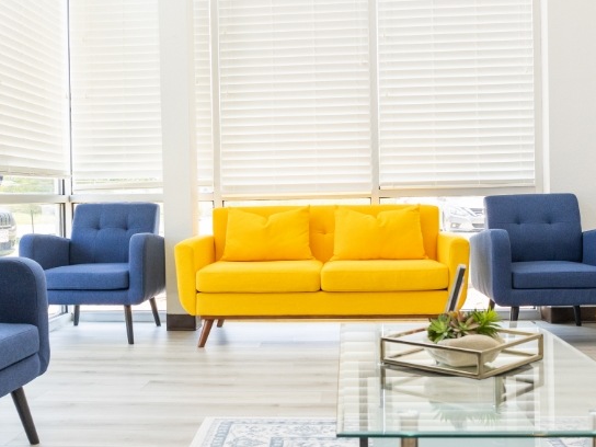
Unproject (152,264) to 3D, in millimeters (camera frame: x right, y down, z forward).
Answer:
(-959, 271, 4854)

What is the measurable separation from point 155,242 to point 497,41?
286cm

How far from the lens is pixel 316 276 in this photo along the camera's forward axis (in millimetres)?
4352

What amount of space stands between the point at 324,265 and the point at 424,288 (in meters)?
0.63

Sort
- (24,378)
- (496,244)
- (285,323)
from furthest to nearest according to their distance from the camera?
(285,323) > (496,244) > (24,378)

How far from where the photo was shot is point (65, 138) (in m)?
5.64

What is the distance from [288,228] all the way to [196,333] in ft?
3.16

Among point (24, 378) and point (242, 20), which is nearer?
point (24, 378)

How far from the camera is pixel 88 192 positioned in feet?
18.9

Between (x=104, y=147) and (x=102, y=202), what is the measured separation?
1.41 ft

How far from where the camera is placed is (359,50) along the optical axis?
17.9 feet

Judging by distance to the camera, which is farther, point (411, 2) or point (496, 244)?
point (411, 2)

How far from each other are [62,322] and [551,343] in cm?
394

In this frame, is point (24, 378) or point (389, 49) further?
point (389, 49)

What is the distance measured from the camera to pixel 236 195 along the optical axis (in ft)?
18.4

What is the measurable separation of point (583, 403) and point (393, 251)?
2983mm

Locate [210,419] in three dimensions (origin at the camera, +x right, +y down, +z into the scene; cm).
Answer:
(-36, 80, 303)

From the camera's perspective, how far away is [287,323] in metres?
5.37

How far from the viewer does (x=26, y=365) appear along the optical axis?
260 cm

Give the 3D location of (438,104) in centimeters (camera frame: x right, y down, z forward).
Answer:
(104, -88, 542)

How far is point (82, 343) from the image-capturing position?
187 inches

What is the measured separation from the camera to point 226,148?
5600 mm

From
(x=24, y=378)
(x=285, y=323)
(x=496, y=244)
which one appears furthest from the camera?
(x=285, y=323)
